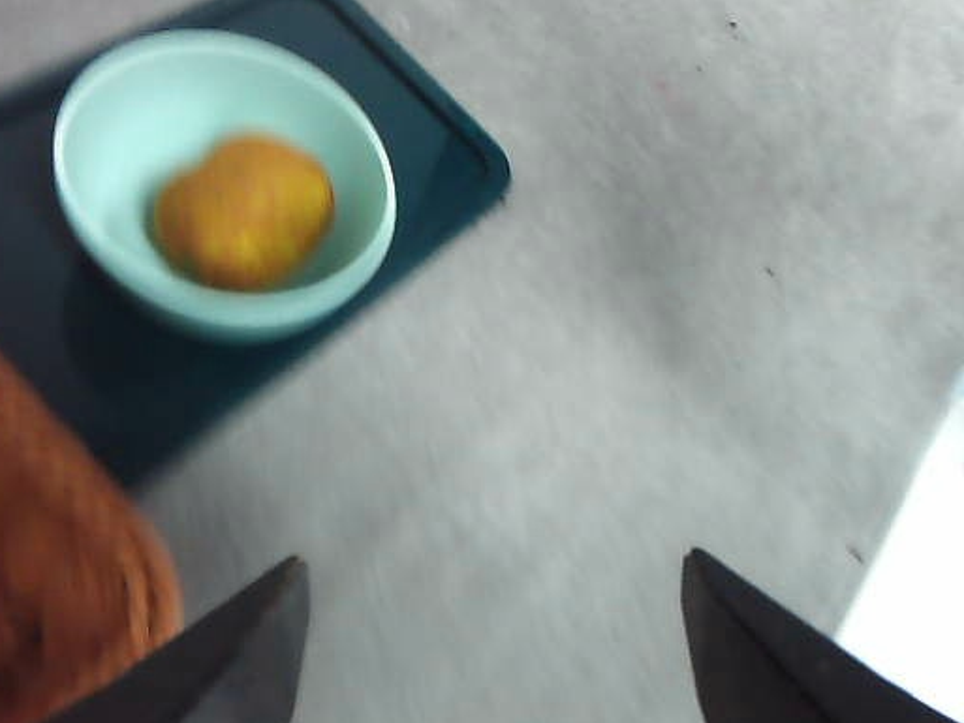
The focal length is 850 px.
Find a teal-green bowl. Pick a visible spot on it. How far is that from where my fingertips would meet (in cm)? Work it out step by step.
Where the fingertips would meet: pixel (505, 577), depth ≈ 12.3 cm
Teal-green bowl: pixel (153, 104), depth ≈ 34.7 cm
Forward = object depth − fingertip depth = 34.7 − 12.3 = 22.4 cm
Right of the fingertips ≈ -14.1 cm
Down from the fingertips ≈ -13.8 cm
Total distance = √(forward² + right² + down²) = √(22.4² + (-14.1)² + (-13.8)²) = 29.8 cm
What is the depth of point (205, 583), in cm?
31.0
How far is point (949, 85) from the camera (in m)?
0.657
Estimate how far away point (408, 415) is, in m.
0.369
